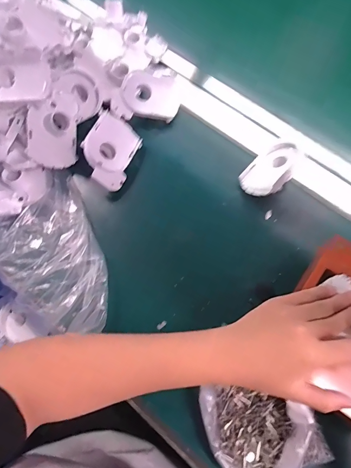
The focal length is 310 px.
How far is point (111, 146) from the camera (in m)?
0.42
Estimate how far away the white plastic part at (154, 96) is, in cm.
47.6
